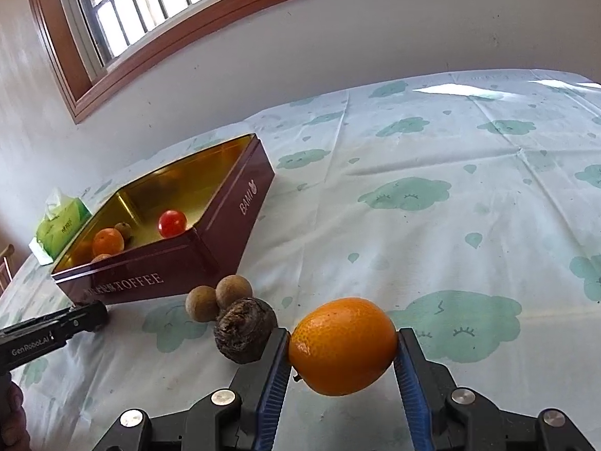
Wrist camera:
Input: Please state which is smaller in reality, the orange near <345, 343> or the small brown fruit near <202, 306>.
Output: The small brown fruit
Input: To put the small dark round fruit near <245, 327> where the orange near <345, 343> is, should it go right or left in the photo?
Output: Right
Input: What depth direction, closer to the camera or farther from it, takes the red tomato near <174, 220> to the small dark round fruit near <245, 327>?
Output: Closer
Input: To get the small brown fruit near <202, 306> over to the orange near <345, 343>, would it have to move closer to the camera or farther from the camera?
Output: Closer
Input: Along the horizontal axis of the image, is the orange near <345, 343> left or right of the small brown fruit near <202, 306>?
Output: Right
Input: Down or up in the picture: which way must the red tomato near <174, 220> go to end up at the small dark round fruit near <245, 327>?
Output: Down
